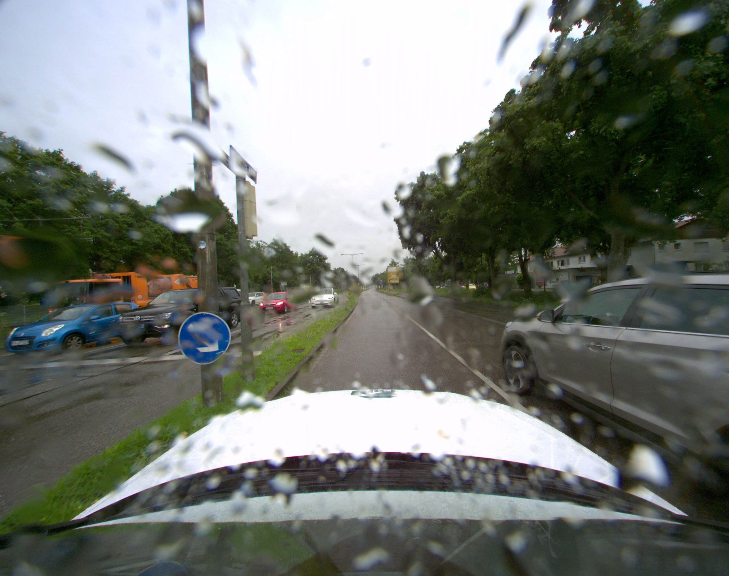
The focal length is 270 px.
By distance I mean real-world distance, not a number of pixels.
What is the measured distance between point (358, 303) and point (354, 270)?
124 ft

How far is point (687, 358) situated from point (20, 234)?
42113 mm

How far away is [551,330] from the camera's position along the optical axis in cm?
328

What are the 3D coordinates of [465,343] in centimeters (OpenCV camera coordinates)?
(258, 151, 733)

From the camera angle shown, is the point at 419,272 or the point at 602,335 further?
the point at 419,272

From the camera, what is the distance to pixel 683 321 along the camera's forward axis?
1.92m

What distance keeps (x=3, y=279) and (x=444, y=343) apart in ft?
136

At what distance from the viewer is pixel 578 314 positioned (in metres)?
2.92

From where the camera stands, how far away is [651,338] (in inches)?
83.0

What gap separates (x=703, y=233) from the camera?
36.8m

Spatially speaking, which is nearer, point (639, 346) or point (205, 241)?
point (639, 346)

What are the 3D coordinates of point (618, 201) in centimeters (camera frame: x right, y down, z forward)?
(1048, -351, 1148)

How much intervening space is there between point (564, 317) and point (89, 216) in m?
45.4

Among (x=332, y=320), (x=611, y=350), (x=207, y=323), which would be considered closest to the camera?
(x=611, y=350)

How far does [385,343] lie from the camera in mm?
7356

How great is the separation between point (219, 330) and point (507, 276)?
213 feet

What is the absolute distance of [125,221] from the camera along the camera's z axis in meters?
31.9

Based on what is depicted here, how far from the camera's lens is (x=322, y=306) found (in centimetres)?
2238

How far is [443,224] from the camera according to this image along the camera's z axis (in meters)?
18.7

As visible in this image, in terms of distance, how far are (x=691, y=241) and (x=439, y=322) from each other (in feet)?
159

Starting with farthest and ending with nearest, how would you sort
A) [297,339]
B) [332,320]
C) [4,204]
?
[4,204] → [332,320] → [297,339]

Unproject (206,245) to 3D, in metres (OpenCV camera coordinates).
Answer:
(-28.85, -7.18, 48.06)

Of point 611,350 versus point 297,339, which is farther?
point 297,339
